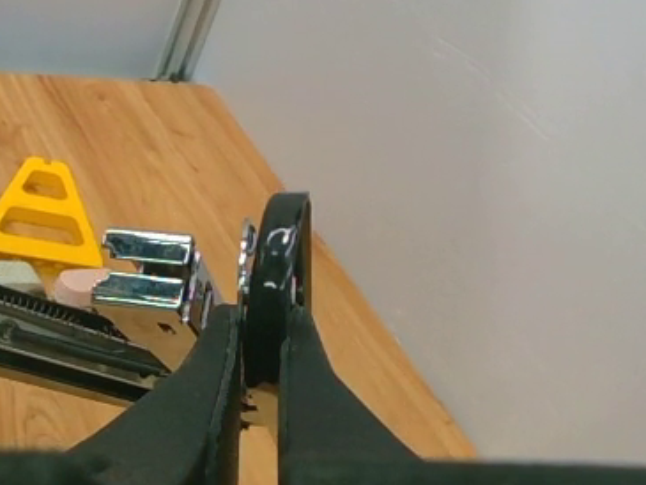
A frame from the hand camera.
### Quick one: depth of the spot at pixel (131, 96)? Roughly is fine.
That's 0.81 metres.

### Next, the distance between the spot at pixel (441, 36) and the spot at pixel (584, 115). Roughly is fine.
0.15 metres or so.

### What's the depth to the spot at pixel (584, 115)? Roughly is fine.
Depth: 0.55 metres.

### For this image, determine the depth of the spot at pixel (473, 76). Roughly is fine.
Around 0.62 metres.

